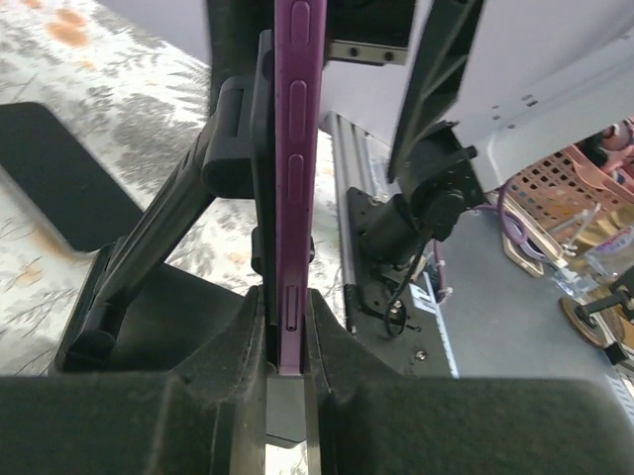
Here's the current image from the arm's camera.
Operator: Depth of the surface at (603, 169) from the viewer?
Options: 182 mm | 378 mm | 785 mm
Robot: 785 mm
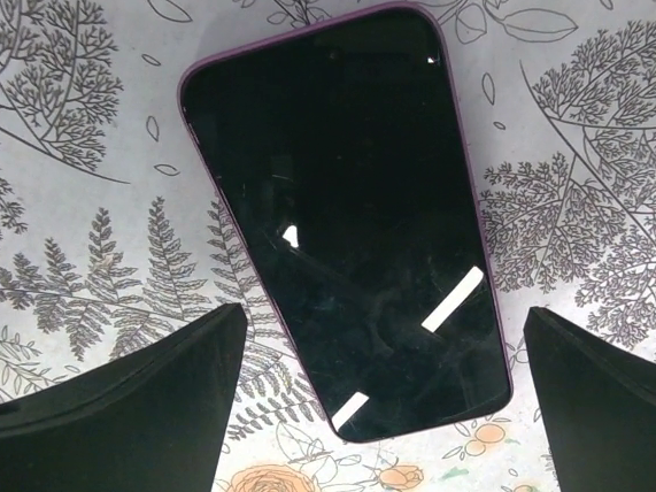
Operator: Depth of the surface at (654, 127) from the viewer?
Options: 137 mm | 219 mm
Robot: 137 mm
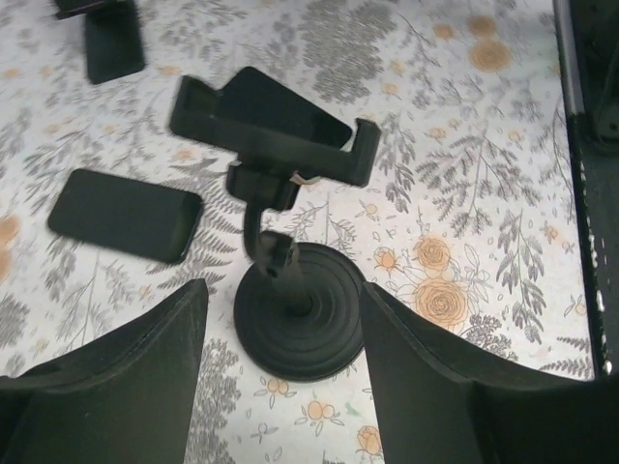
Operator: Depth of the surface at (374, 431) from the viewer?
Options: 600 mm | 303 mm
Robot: 303 mm
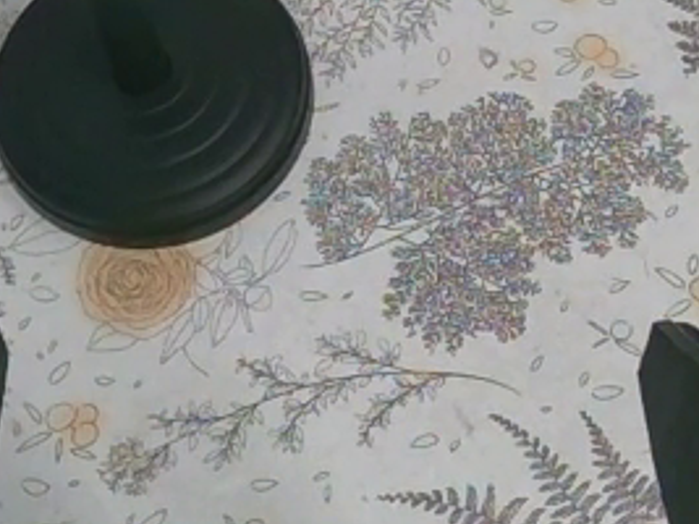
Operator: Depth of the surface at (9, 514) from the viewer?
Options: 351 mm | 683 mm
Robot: 351 mm
